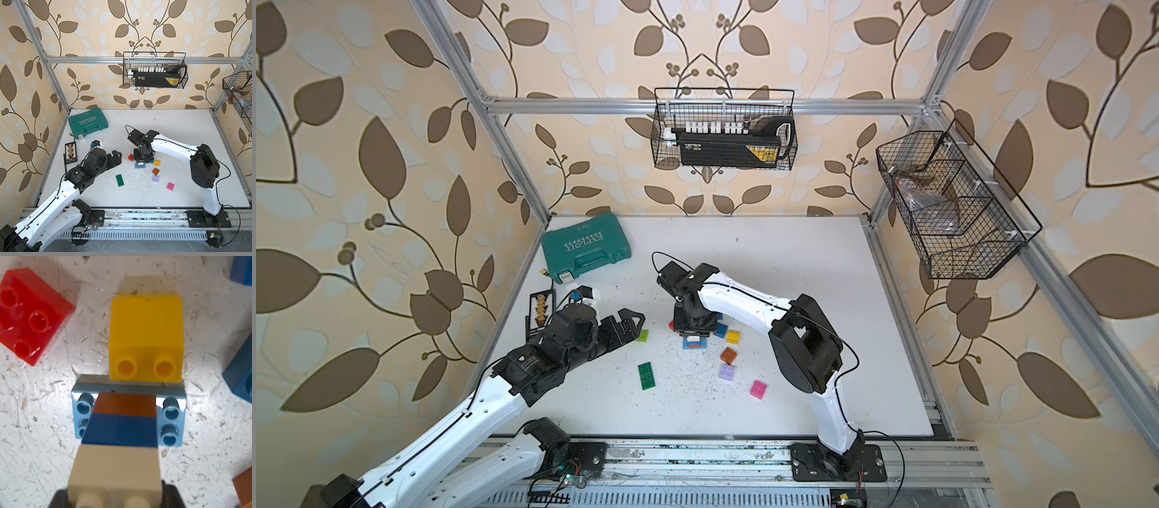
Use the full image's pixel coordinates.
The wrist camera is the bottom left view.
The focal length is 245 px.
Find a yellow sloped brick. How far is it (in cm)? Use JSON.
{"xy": [146, 329], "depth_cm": 10.4}
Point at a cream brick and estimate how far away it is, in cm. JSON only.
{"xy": [116, 473], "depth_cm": 7.7}
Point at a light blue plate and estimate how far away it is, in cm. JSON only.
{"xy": [171, 412], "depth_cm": 13.4}
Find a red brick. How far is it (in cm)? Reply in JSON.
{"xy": [26, 316], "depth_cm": 11.6}
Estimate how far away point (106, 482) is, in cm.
7.4
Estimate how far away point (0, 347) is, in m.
0.145
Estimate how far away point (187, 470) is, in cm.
16.1
